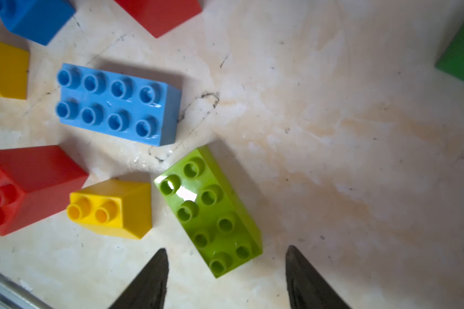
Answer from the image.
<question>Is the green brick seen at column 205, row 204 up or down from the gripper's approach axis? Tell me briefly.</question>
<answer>It's up.</answer>
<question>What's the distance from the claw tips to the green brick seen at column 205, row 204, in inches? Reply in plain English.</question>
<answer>Straight-line range from the fingertips to the green brick seen at column 205, row 204: 1.1 inches.</answer>
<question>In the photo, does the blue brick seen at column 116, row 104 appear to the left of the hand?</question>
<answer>yes</answer>
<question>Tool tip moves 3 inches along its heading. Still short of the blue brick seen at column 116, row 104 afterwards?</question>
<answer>no</answer>
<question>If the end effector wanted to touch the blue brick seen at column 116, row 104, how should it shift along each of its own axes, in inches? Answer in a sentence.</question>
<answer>The gripper should go 2.3 inches left, 2.6 inches up and 1.5 inches forward.</answer>
